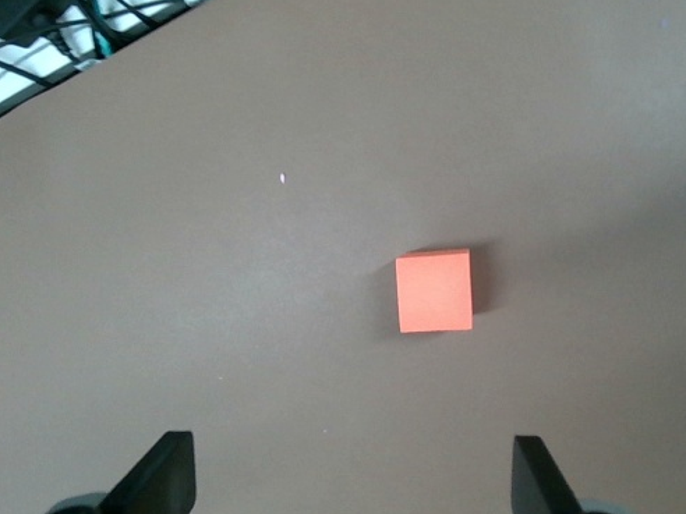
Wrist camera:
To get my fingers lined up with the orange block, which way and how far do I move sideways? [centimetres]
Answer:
right: 4.7
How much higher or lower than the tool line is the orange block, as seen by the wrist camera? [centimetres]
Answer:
up: 1.1
